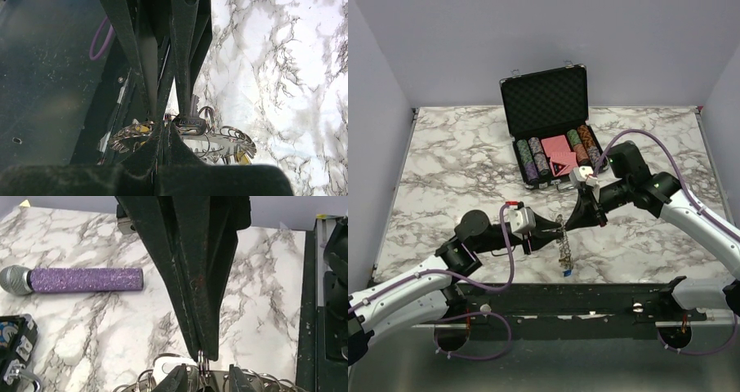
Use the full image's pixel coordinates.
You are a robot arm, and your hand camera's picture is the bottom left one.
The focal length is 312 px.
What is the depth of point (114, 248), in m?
0.64
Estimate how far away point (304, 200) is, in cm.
67.5
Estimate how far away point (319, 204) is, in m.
0.68
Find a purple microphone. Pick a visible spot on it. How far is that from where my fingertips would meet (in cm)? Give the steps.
Where the fingertips would meet: at (207, 374), depth ≈ 14.9 cm
Purple microphone: at (85, 280), depth ≈ 51.9 cm
Ahead = object depth − fingertip depth = 51.9 − 14.9 = 37.0 cm
Right of the fingertips ≈ -22.2 cm
Down from the fingertips ≈ -11.1 cm
Straight-line distance = √(ahead² + right² + down²) = √(37.0² + (-22.2)² + (-11.1)²) = 44.6 cm
